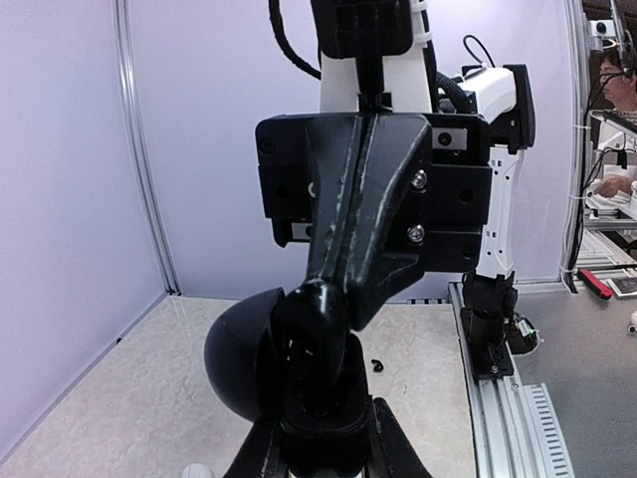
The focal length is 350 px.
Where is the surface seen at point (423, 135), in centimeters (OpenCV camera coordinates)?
(3.4, -3.4, 11.0)

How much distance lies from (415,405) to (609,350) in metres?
0.383

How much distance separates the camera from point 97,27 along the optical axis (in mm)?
609

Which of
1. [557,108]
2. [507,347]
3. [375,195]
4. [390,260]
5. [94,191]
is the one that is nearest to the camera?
[375,195]

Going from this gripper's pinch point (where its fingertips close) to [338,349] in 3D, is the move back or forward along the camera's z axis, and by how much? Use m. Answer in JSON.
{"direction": "back", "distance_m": 0.021}

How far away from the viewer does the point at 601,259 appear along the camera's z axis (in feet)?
2.461

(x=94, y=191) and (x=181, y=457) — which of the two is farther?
(x=94, y=191)

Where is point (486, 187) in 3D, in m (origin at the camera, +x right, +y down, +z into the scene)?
(0.068, -0.021, 0.132)

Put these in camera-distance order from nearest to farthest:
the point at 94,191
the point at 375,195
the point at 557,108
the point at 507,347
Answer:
1. the point at 375,195
2. the point at 507,347
3. the point at 557,108
4. the point at 94,191

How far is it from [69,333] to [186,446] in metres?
0.377

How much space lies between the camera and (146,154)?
810mm

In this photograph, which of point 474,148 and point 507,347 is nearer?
point 474,148

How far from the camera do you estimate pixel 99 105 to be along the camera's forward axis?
2.173ft

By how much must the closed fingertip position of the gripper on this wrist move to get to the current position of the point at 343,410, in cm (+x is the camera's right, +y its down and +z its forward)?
(0.4, -1.3, -2.2)

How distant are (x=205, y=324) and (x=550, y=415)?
680 millimetres

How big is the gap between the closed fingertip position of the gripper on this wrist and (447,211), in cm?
9.3

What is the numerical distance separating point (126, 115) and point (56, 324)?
0.523 m

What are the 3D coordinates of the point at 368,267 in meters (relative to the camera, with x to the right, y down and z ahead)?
(0.011, 0.006, 0.077)

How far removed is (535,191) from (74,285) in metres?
0.998

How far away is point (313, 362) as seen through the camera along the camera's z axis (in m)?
0.076

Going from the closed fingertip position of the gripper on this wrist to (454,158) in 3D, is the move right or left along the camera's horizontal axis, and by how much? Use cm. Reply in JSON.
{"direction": "right", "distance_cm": 5.6}

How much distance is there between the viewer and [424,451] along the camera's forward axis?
38.5 cm

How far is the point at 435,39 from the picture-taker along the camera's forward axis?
0.585 meters

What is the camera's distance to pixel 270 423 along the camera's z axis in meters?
0.068

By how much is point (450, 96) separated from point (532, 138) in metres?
0.278

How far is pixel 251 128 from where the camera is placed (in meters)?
0.734

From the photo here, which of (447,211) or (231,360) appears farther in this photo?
(447,211)
